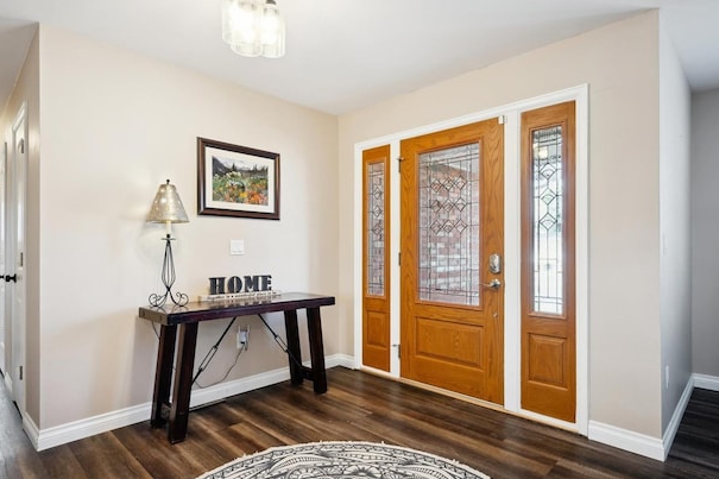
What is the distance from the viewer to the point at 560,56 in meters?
2.71

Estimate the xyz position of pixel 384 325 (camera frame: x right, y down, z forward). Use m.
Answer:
(0.23, 0.78, 3.76)

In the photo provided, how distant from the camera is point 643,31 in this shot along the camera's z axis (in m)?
2.39

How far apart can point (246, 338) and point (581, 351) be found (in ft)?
7.95

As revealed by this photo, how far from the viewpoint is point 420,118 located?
350 centimetres

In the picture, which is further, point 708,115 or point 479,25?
point 708,115

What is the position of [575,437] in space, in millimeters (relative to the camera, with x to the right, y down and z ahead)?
(1310, 1203, 2513)

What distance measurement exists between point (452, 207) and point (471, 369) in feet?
4.08

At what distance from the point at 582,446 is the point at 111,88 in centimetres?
364

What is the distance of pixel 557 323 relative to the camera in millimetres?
2693

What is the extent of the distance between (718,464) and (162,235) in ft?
11.7

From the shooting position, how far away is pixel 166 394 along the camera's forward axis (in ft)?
9.06

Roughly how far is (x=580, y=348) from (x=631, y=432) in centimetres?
50

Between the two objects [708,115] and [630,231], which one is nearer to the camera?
[630,231]

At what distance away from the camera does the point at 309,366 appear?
12.5 ft

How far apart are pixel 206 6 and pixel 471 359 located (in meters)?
2.89

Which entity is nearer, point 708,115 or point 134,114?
point 134,114

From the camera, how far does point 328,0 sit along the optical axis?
2.21 meters

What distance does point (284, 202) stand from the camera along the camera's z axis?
3717mm

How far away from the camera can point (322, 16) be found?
93.2 inches

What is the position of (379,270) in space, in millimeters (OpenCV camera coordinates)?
(187, 286, 3831)
